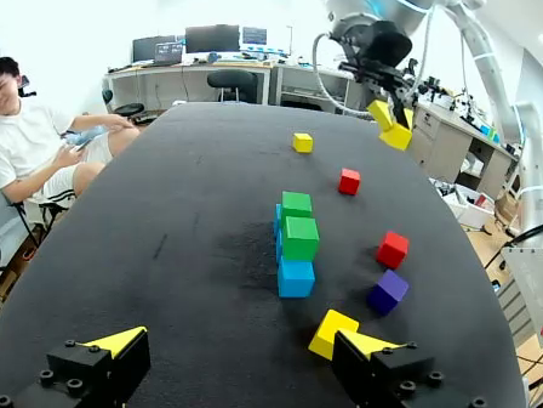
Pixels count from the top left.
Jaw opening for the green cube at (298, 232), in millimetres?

Something like 31 millimetres.

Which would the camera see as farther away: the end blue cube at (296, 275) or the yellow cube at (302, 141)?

I think the yellow cube.

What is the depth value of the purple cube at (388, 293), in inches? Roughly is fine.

9 inches.

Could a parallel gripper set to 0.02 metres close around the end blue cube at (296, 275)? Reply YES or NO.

NO

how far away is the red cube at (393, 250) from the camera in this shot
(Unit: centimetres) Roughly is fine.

Depth: 26 centimetres.

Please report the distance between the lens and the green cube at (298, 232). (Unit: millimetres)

The camera is 230 millimetres from the green cube at (298, 232).

